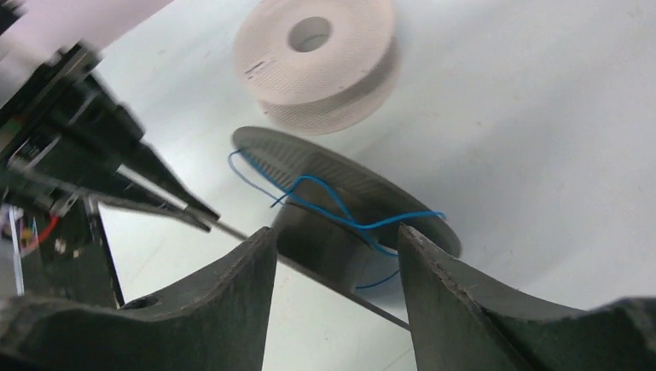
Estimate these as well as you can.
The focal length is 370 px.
The range from the camera to point (428, 348) is 9.9 cm.
Between point (35, 55) and point (387, 119), the one more in the foreground is point (387, 119).
Weighing point (595, 122) against point (60, 155) for camera distance, the nearer is point (60, 155).
The distance from point (35, 55) to point (387, 119) is 65.8 cm.
In camera coordinates, point (103, 186) has a depth of 20.5 cm.
The distance between the lens and point (269, 218) is 42.6 cm.
